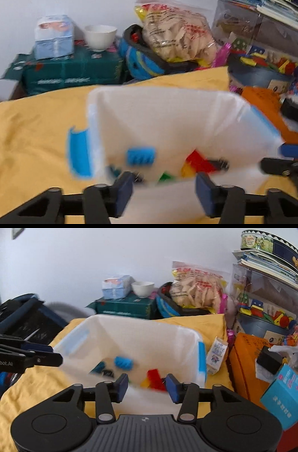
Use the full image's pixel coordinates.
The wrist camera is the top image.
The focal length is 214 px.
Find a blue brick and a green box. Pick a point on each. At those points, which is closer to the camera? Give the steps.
Blue brick: at (141, 156), depth ~ 36.6 cm
Green box: at (70, 71), depth ~ 48.2 cm
Comparison: 36.6 < 48.2
Closer: blue brick
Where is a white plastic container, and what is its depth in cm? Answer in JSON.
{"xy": [164, 108], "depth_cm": 34.6}
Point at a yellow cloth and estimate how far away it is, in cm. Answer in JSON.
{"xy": [22, 131], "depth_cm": 33.6}
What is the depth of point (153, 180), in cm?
35.6
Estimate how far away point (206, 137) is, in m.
0.423
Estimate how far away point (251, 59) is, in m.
0.577
